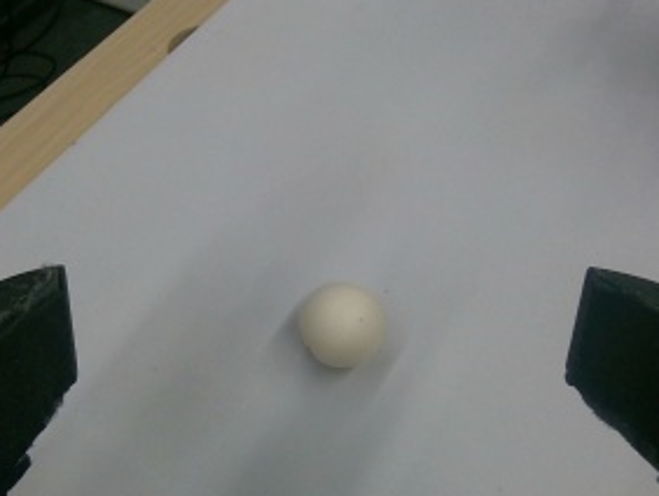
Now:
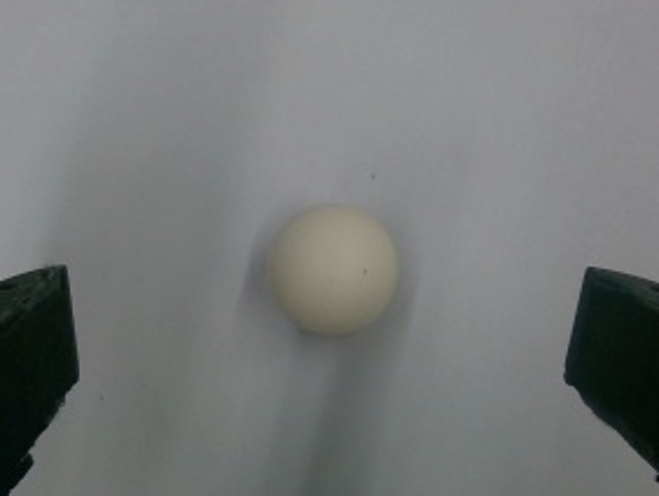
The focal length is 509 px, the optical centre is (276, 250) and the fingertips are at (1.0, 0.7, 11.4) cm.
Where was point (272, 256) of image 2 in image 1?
[300, 315]
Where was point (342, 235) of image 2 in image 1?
[346, 298]
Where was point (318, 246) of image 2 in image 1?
[330, 302]
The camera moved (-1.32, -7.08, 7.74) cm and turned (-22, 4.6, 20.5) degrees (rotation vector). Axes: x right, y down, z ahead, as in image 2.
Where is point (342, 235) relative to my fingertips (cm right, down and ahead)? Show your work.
In image 1: (346, 298)
Lens distortion: small
Without the rotation = (346, 298) rotated by (22, -4.6, -20.5) degrees = (284, 81)
Shift in y = 81 − 235 = -154 px
Pixels from centre = 81 − 250 = -169 px
Depth = (focal length × move down − pixels from centre × move ahead) ÷ shift = (509 × (-7.08) − (-169) × 7.74) ÷ (-154) = (-3603.72 − (-1308.06)) ÷ (-154) = -2295.66 ÷ (-154) = 14.9 cm
Right of the camera = (x − centre x) × depth ÷ focal length = (342 − 276) × 14.9 ÷ 509 = 1.9 cm
Down from the camera = (y − centre y) × depth ÷ focal length = (235 − 250) × 14.9 ÷ 509 = -0.4 cm
Offset = (right, down, depth) − fingertips = (1.9, -0.4, 14.9) − (1.0, 0.7, 11.4) = (0.9, -1.1, 3.5) cm
Would the fingertips close on that exact spot? no
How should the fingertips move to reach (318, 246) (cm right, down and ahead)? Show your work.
In image 1: (330, 302)
Lens distortion: small
Without the rotation = (330, 302) rotated by (22, -4.6, -20.5) degrees = (270, 91)
Shift in y = 91 − 246 = -155 px
Pixels from centre = 91 − 250 = -159 px
Depth = (focal length × move down − pixels from centre × move ahead) ÷ shift = (509 × (-7.08) − (-159) × 7.74) ÷ (-155) = (-3603.72 − (-1230.66)) ÷ (-155) = -2373.06 ÷ (-155) = 15.3 cm
Right of the camera = (x − centre x) × depth ÷ focal length = (318 − 276) × 15.3 ÷ 509 = 1.3 cm
Down from the camera = (y − centre y) × depth ÷ focal length = (246 − 250) × 15.3 ÷ 509 = -0.1 cm
Offset = (right, down, depth) − fingertips = (1.3, -0.1, 15.3) − (1.0, 0.7, 11.4) = (0.3, -0.8, 3.9) cm
Would the fingertips close on that exact spot? no
